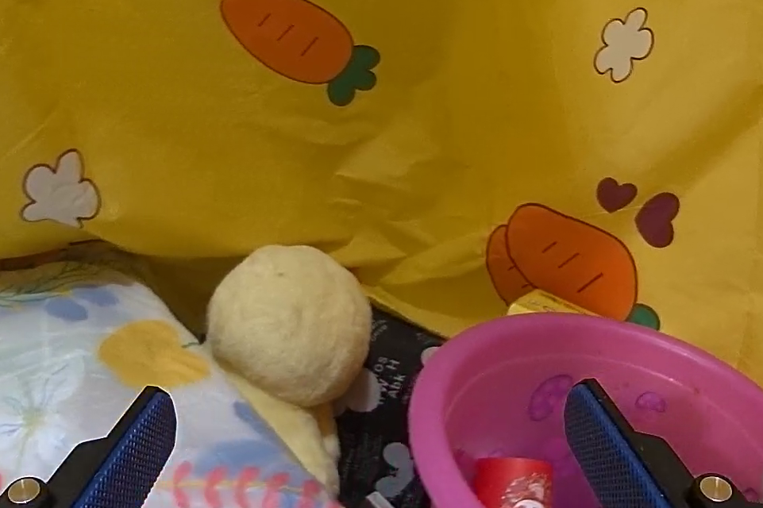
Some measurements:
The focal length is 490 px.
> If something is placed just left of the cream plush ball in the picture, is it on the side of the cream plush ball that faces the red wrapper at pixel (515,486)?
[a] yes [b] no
b
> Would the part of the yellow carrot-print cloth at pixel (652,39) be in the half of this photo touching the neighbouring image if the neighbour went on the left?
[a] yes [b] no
b
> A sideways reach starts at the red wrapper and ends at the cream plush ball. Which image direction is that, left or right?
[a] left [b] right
a
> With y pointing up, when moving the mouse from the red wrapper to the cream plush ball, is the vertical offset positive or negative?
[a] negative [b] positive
b
